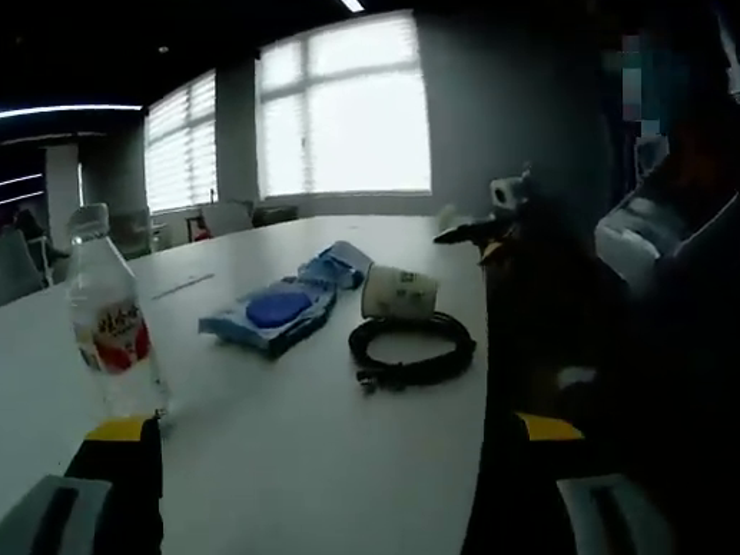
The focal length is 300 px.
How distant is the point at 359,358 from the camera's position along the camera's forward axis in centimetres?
28.3

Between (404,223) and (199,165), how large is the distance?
10.146 ft

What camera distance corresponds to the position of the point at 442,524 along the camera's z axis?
121 mm

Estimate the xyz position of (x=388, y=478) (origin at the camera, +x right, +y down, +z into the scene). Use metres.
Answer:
(0.014, 0.123, 0.158)

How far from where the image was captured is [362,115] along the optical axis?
2.430 meters

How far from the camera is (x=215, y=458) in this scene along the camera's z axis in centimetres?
16.1

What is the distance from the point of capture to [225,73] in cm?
266.0

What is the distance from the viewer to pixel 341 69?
92.28 inches

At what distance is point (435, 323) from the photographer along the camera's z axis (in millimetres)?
362

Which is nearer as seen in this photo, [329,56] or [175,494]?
[175,494]

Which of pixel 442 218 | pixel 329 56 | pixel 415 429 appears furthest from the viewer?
pixel 329 56

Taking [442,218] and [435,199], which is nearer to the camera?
[442,218]

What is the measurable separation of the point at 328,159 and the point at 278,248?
199.7cm

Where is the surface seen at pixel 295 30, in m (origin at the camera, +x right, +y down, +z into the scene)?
(-0.680, -2.515, 2.255)

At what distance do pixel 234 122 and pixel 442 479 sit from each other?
3578mm

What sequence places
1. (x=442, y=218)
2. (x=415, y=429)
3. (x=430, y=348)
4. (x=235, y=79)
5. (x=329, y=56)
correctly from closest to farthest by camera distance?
(x=415, y=429) < (x=430, y=348) < (x=442, y=218) < (x=329, y=56) < (x=235, y=79)

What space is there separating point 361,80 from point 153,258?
233.9 cm

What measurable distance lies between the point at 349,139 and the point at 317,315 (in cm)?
251.5

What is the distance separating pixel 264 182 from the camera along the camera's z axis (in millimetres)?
2933

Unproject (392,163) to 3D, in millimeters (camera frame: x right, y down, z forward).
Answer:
(209, -973, 2482)

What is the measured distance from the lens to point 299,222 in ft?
5.726

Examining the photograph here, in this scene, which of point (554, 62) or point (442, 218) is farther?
point (554, 62)

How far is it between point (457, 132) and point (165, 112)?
3.977 m
